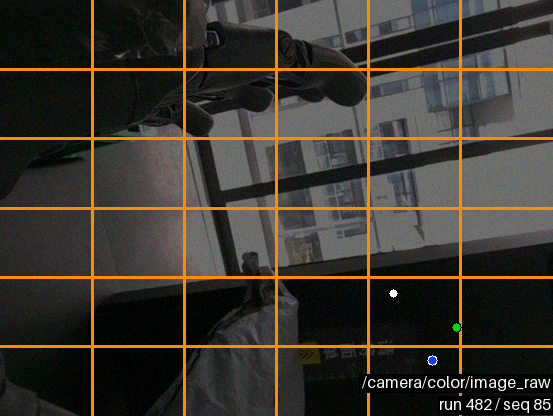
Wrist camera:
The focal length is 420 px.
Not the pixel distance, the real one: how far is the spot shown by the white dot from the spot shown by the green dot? 5.6 centimeters
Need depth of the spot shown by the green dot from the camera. 34.3 centimeters
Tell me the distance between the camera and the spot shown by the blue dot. 35.0 centimeters
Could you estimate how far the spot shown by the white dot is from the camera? 34.9 centimeters
